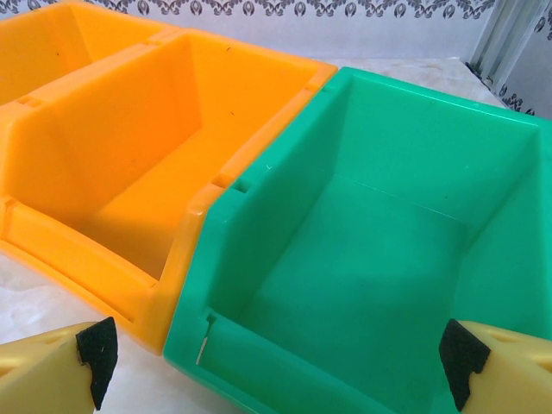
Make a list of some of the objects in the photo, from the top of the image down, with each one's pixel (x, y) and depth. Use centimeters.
1. orange plastic bin: [40, 47]; 26.6 cm
2. orange plastic bin: [112, 168]; 22.0 cm
3. green plastic bin: [329, 278]; 19.7 cm

